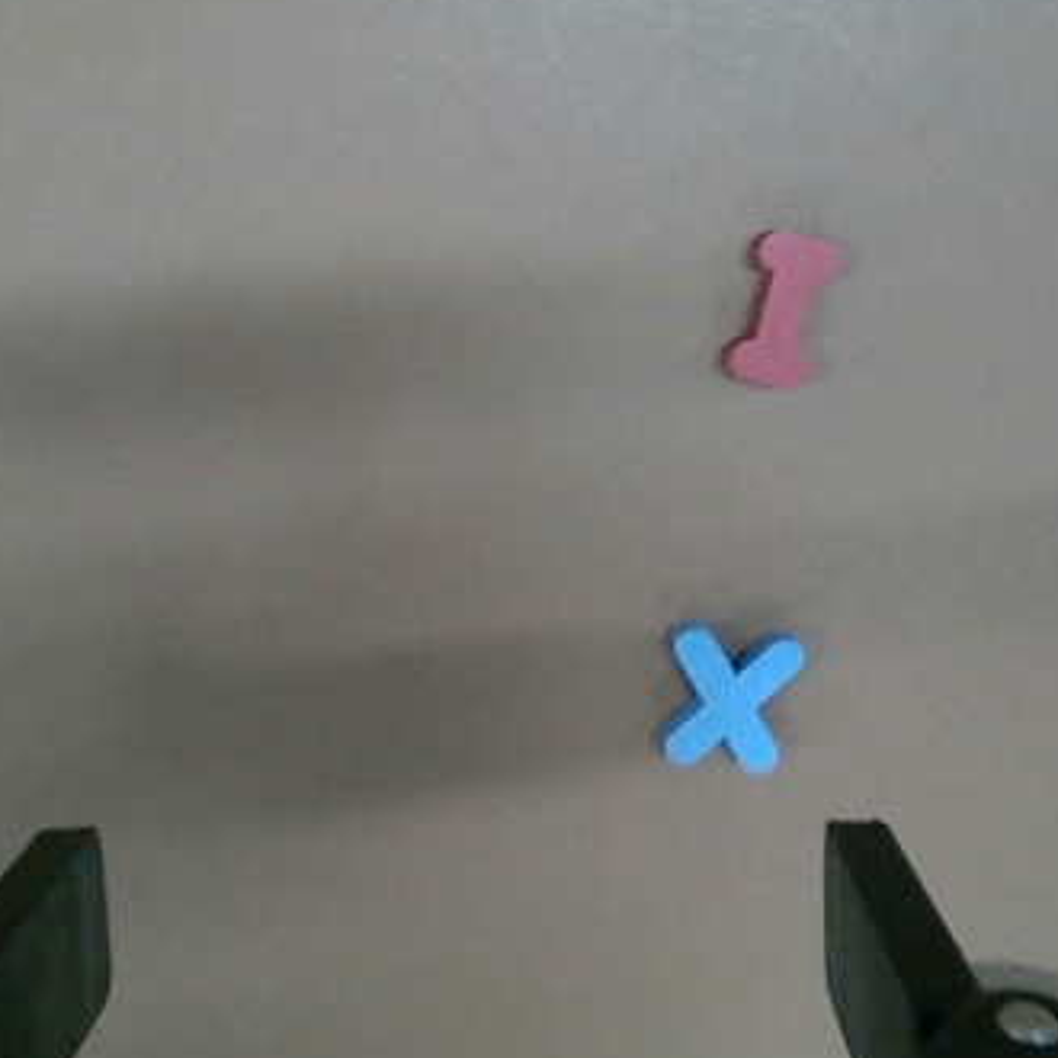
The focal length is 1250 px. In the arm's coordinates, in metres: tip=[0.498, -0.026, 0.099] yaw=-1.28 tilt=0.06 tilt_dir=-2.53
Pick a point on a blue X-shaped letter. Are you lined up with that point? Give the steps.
Blue X-shaped letter: pixel (729, 690)
Where the gripper would land: (484, 580)
Offset right in the image ≈ 0.053 m
Offset up in the image ≈ -0.024 m
Image right, in the arm's axes = (cos(yaw), sin(yaw)) = (cos(-1.28), sin(-1.28)) = (0.287, -0.958)
Image up, in the arm's axes = (-sin(yaw), cos(yaw)) = (0.958, 0.287)
Move = offset right × image right + offset up × image up = 0.053 × (0.287, -0.958) + (-0.024) × (0.958, 0.287) = (-0.008, -0.058) m
New position = tip + move = (0.498, -0.026) + (-0.008, -0.058) = (0.490, -0.084) m
Length of the move = √((-0.008)² + (-0.058)²) = 0.059 m
Lined up (within 0.02 m)? 0.059 ≥ 0.02, so no
